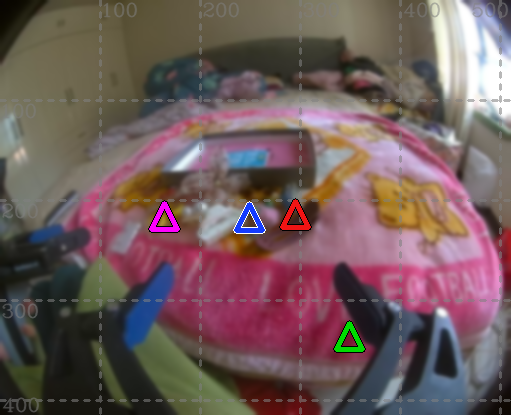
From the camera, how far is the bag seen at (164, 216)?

Its depth is about 25.8 centimetres.

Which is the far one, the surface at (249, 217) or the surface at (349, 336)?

The surface at (249, 217) is further.

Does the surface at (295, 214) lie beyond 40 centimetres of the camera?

No.

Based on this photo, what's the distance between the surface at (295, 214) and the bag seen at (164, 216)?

I'd say 17.7 centimetres.

